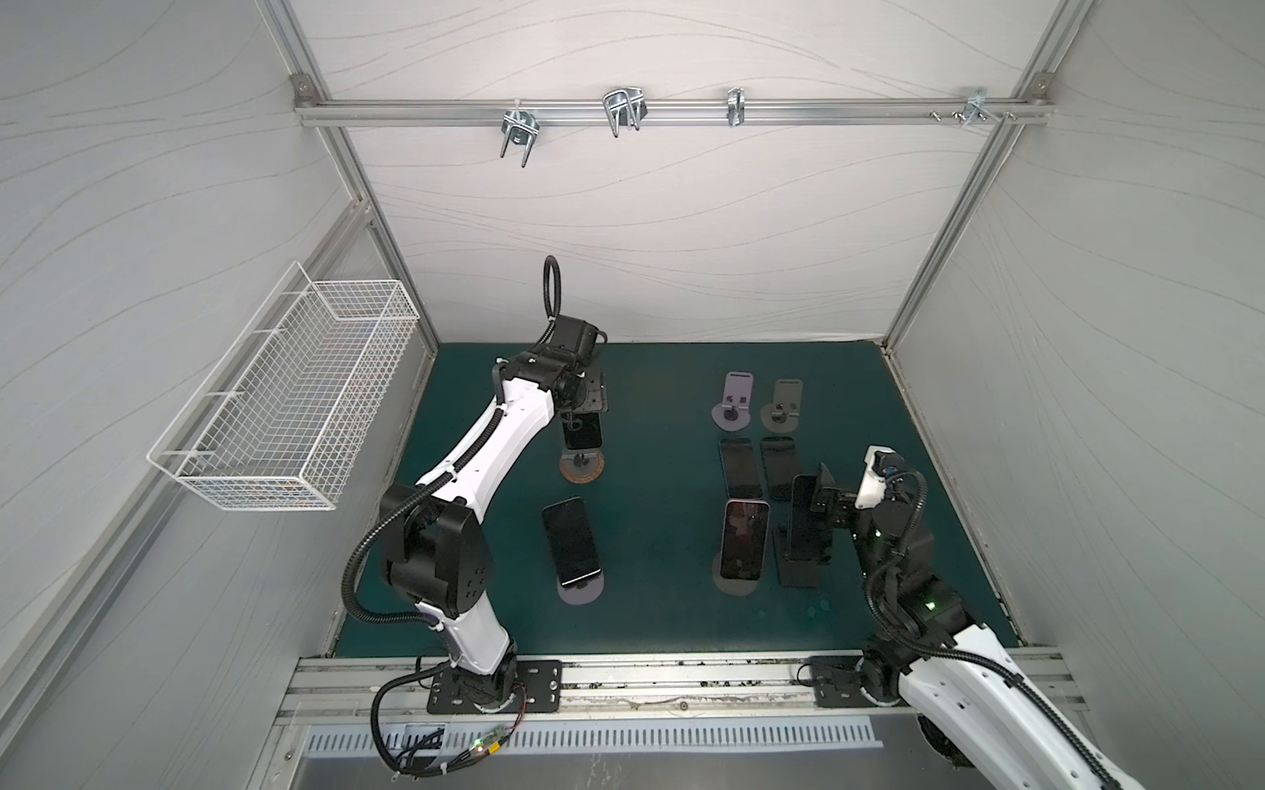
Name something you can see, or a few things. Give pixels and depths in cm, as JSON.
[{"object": "phone from grey stand", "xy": [776, 451], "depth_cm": 103.7}, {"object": "front middle grey stand", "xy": [740, 588], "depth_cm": 85.2}, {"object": "front left phone", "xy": [576, 556], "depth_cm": 79.8}, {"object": "phone on lilac stand", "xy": [742, 475], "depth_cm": 99.3}, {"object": "front left grey stand", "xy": [584, 593], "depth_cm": 84.9}]
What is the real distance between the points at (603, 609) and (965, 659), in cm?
54.5
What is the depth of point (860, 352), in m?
1.260
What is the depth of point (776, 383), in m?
1.023
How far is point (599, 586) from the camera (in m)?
0.851
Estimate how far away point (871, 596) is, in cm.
60.3
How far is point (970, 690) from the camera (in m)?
0.529
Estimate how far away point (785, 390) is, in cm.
103.6
